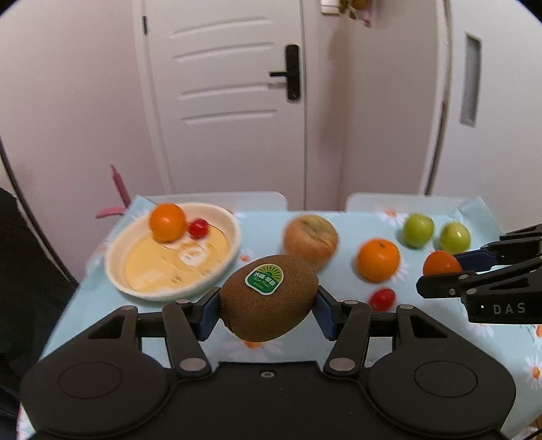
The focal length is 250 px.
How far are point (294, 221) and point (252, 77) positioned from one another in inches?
39.85

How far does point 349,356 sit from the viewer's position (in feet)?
0.21

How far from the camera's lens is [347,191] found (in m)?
1.15

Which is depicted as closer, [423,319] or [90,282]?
[423,319]

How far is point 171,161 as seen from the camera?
1299 millimetres

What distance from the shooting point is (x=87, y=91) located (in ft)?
2.19

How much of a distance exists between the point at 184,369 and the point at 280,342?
20.4cm

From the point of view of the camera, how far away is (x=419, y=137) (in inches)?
16.93

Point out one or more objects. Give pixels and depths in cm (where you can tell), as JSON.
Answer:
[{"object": "bowl", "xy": [217, 278]}, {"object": "loose tomato", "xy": [382, 299], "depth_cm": 24.8}, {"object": "cherry tomato", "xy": [198, 228], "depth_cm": 36.6}, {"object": "kiwi", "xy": [268, 302], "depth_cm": 12.3}]

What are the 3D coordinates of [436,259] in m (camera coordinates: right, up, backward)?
(0.132, -0.020, -0.164)

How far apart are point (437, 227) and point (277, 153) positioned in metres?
0.99

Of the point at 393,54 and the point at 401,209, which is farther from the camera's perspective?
the point at 393,54

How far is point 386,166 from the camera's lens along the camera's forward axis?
64.4cm

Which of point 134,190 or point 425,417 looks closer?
point 425,417

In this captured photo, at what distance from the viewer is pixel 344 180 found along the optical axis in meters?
1.23

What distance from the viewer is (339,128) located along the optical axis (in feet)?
3.71

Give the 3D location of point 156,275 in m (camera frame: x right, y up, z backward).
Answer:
(-0.151, -0.057, -0.319)

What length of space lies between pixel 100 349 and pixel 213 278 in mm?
242
